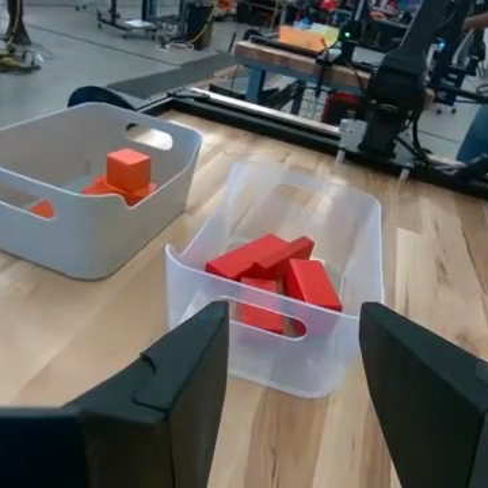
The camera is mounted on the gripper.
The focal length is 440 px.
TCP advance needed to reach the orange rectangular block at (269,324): 16.5 centimetres
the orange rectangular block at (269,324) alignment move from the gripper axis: left: 0.6 centimetres; down: 9.4 centimetres
